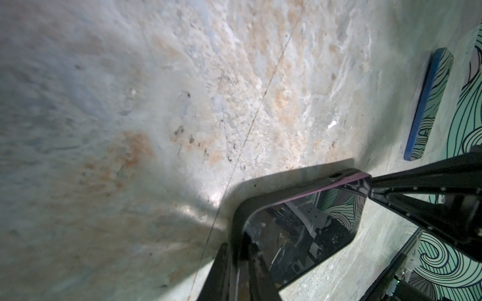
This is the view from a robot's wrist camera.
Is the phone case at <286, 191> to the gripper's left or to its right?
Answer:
right
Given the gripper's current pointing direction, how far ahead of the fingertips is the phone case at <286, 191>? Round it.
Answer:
0.03 meters
